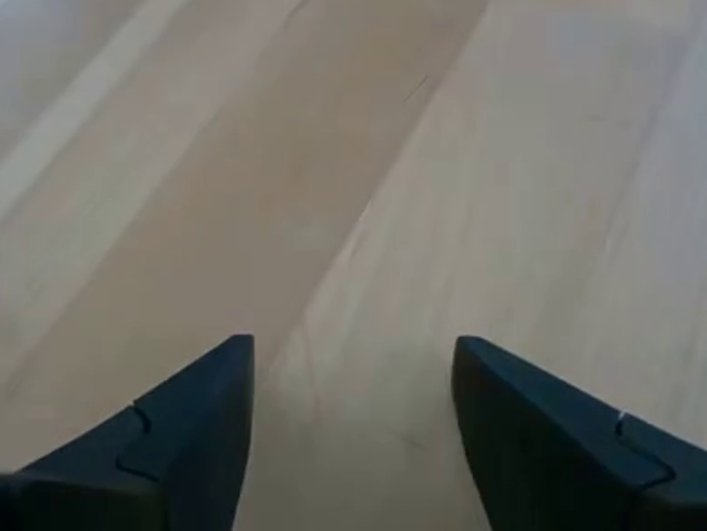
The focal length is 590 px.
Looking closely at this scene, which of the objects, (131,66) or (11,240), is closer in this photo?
(11,240)

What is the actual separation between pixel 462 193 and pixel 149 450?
9.1cm

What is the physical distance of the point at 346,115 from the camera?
0.473 ft

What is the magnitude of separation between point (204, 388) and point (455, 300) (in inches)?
2.31

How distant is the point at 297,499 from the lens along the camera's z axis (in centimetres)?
10.5

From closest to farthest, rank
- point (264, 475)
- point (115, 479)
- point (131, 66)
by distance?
point (115, 479), point (264, 475), point (131, 66)

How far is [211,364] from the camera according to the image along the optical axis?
0.290 feet

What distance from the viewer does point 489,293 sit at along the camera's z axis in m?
0.121

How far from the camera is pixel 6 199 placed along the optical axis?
5.52 inches

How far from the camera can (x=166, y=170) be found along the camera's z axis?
14.1 cm

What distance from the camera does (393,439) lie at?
10.9 cm

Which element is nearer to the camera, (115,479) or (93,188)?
(115,479)

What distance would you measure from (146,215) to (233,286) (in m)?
0.030

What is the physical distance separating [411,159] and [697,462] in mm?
86

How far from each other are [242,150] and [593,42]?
0.292ft

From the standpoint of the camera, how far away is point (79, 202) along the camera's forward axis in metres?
0.138

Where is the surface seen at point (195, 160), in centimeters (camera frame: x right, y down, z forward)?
(-3.9, -2.6, 14.1)

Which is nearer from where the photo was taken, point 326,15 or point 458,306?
point 458,306

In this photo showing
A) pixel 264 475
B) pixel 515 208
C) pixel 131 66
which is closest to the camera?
pixel 264 475

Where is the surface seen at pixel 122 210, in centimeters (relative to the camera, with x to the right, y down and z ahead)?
(-5.6, -1.3, 13.6)

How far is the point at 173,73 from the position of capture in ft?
0.509

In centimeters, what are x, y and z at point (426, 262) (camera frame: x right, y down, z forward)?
(1.5, -0.1, 12.5)

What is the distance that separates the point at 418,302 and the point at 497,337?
0.016 metres
